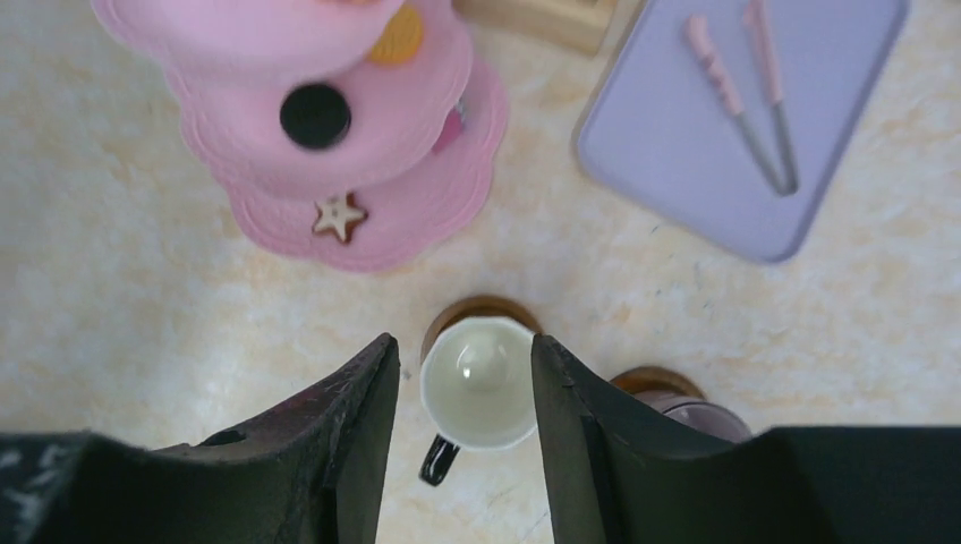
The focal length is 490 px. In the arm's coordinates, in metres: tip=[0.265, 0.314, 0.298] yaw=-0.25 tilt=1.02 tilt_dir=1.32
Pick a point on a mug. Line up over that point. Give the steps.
Mug: pixel (479, 383)
Going straight down, the gripper lands at: (470, 347)
Offset right in the image ≈ 0.007 m
Offset up in the image ≈ -0.025 m
Image right, in the arm's axes = (cos(yaw), sin(yaw)) = (cos(-0.25), sin(-0.25)) = (0.969, -0.247)
Image up, in the arm's axes = (-sin(yaw), cos(yaw)) = (0.247, 0.969)
Move = offset right × image right + offset up × image up = 0.007 × (0.969, -0.247) + (-0.025) × (0.247, 0.969) = (0.001, -0.026) m
New position = tip + move = (0.265, 0.314) + (0.001, -0.026) = (0.266, 0.288) m
Distance to move = √(0.001² + (-0.026)²) = 0.026 m
Lined up already (within 0.02 m)? 0.026 ≥ 0.02, so no
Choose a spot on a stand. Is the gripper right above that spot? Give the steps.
Stand: pixel (397, 232)
Going straight down, the gripper lands at: (470, 347)
Offset right in the image ≈ -0.064 m
Offset up in the image ≈ 0.098 m
Image right, in the arm's axes = (cos(yaw), sin(yaw)) = (cos(-0.25), sin(-0.25)) = (0.969, -0.247)
Image up, in the arm's axes = (-sin(yaw), cos(yaw)) = (0.247, 0.969)
Move = offset right × image right + offset up × image up = -0.064 × (0.969, -0.247) + 0.098 × (0.247, 0.969) = (-0.038, 0.111) m
New position = tip + move = (0.265, 0.314) + (-0.038, 0.111) = (0.227, 0.425) m
Distance to move = √((-0.038)² + 0.111²) = 0.117 m
Lined up (within 0.02 m)? 0.117 ≥ 0.02, so no
